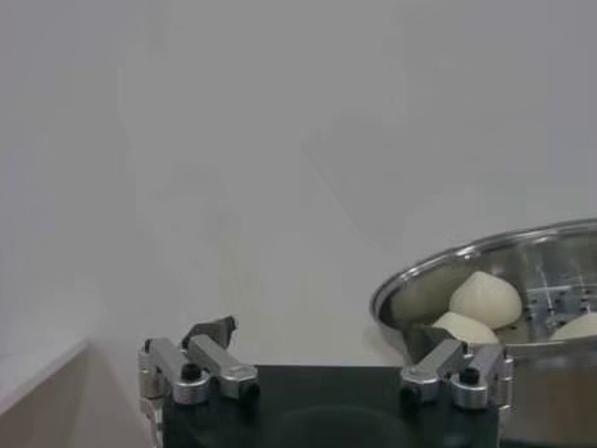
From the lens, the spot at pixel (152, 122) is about 0.68 metres away.
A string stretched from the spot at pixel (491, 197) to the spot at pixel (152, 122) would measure 0.55 metres.
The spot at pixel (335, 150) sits 0.66 metres from the camera.
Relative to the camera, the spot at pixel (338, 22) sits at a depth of 0.64 metres.
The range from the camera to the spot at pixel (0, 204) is 0.71 metres.
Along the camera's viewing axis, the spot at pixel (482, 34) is 0.62 metres out.
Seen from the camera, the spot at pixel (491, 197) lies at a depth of 0.65 metres.
